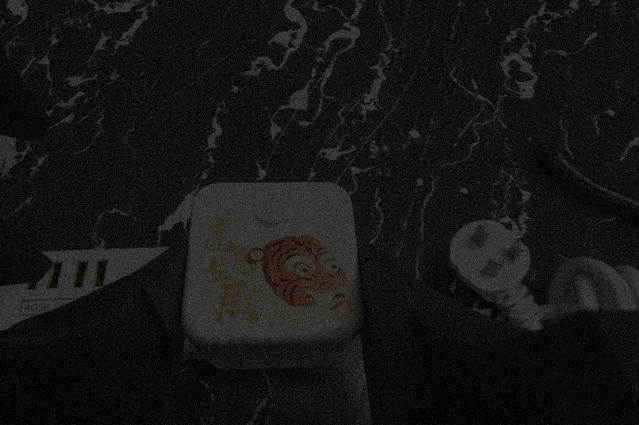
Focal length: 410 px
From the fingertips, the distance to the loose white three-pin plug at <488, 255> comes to 10.5 cm.
